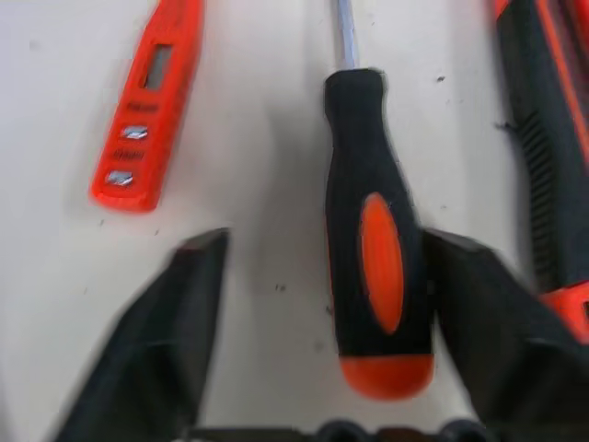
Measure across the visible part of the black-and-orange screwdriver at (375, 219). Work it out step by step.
Physical size ≈ 8.6 cm
Edges: (363, 69), (390, 397)
Apparent size = √((390 − 363)² + (397 − 69)²) = 329 px
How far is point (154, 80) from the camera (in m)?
0.117
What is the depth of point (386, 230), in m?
0.087
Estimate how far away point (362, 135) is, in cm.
9.6
